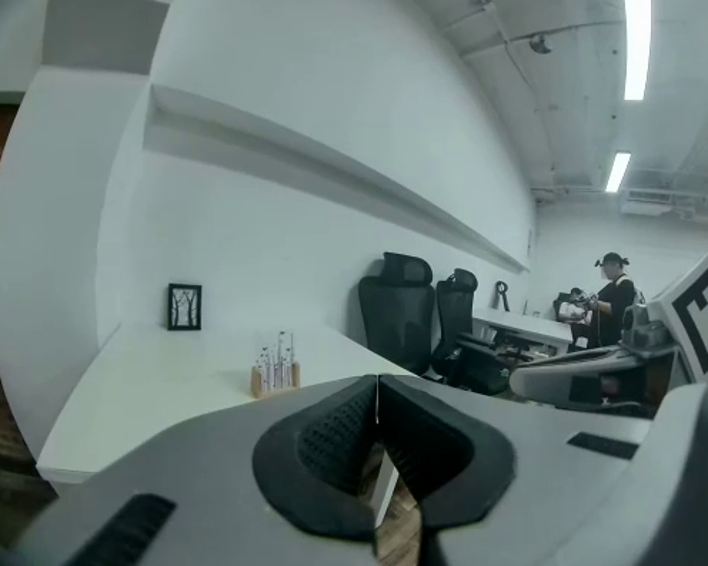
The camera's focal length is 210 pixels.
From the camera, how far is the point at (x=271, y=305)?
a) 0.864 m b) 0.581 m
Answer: a
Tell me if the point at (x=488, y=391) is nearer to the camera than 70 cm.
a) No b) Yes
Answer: a
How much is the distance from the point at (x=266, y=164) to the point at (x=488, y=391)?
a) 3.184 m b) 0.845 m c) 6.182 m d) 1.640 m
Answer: d
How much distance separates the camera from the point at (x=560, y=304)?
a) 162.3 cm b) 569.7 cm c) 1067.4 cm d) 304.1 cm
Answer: d
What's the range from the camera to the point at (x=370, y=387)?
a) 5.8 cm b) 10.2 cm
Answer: b
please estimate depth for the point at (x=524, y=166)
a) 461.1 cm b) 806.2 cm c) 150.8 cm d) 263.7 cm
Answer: d
